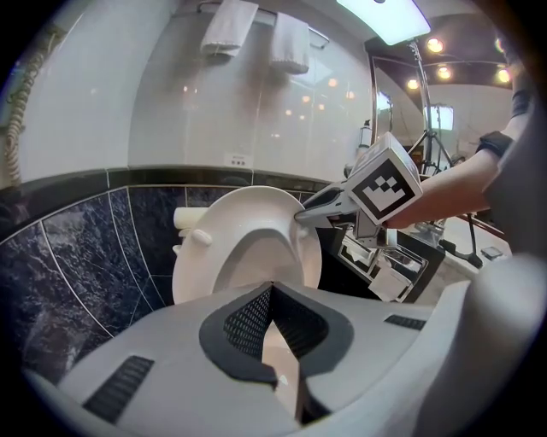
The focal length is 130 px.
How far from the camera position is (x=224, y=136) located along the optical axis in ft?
1.272

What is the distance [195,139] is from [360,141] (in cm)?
79.1

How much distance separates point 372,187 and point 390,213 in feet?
0.127

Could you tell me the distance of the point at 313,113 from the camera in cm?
46.0

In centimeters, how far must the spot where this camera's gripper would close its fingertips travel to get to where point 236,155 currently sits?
43.4

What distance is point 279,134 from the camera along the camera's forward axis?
0.448 m

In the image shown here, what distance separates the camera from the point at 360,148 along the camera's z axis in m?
0.590

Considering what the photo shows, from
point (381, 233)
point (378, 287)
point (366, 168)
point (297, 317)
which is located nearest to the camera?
point (297, 317)

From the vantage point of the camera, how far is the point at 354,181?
0.400ft

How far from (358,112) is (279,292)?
923 millimetres

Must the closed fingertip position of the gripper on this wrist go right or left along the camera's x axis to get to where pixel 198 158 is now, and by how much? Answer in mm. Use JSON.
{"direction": "left", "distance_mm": 255}

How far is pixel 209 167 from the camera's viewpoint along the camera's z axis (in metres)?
0.405

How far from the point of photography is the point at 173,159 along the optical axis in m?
0.352

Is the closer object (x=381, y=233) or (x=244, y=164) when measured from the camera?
(x=381, y=233)

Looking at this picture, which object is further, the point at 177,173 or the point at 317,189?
the point at 317,189

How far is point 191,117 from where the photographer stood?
32.5 centimetres

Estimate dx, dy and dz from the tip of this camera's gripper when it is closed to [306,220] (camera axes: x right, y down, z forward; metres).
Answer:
(0.053, -0.045, 0.113)

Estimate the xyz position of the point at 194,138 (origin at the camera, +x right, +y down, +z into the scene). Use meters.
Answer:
(-0.257, -0.259, 0.354)

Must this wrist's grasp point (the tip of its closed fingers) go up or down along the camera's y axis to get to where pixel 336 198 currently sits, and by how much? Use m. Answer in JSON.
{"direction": "up", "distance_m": 0.081}

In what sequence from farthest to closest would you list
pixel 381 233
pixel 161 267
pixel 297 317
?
pixel 161 267, pixel 381 233, pixel 297 317

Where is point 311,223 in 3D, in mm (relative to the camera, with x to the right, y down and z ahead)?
(70, 12, 220)

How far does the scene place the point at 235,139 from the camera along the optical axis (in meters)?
0.404

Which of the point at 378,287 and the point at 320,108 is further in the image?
the point at 320,108

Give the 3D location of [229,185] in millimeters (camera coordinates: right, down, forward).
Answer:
(-154, -111, 450)

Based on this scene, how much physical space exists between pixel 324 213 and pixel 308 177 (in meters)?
0.416

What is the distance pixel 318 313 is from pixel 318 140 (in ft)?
2.057

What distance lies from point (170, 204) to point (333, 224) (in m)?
0.506
